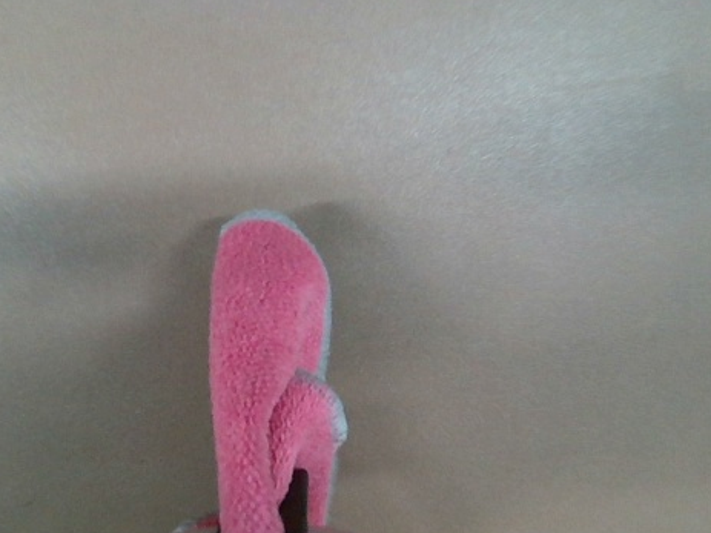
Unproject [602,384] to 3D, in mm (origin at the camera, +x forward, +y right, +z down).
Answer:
(215, 87, 42)

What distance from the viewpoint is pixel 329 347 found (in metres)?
0.203

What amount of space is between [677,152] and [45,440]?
0.236m

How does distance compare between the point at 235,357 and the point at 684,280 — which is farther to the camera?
the point at 684,280

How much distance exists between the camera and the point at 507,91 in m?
0.195

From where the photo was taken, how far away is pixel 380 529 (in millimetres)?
217

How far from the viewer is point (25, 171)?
0.184 m

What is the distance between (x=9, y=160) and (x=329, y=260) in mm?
108

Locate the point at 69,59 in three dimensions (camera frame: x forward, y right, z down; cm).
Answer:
(18.0, -8.9, -6.5)

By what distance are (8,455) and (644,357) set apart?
227mm

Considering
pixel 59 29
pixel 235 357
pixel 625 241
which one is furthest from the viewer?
pixel 625 241

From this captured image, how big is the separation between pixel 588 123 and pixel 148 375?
0.553 feet

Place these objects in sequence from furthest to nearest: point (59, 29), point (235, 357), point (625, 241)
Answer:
point (625, 241) > point (59, 29) > point (235, 357)

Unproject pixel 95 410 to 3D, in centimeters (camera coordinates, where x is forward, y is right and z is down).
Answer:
(19.9, -9.0, 5.0)

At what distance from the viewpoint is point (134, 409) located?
200mm

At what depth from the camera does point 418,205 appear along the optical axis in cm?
19.8

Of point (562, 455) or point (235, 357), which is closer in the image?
point (235, 357)

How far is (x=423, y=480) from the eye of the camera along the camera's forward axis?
215mm

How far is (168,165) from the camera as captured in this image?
188 millimetres

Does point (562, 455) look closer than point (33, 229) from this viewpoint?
No

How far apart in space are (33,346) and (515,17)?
0.627 ft

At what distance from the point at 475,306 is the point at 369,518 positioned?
8.7 cm

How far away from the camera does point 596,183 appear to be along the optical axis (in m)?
0.202
